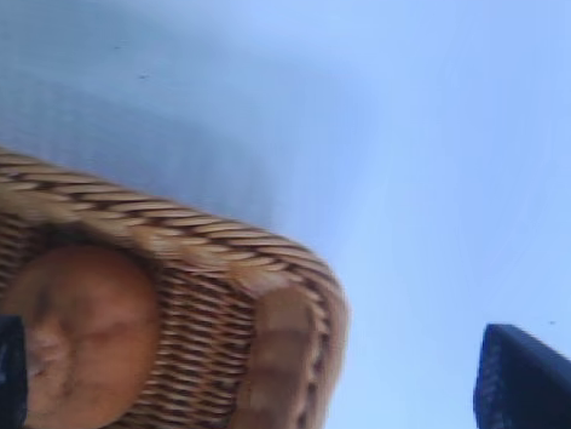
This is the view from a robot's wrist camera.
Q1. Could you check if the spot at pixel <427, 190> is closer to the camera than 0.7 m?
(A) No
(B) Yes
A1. B

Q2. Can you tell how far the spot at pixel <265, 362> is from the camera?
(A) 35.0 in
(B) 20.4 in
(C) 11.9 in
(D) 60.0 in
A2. C

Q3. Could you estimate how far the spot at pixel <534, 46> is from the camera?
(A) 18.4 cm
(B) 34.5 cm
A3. B

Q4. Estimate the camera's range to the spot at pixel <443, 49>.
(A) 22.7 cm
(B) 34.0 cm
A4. B

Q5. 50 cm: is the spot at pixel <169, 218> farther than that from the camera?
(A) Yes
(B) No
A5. B

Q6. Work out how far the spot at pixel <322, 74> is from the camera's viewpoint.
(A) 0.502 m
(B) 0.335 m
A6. B

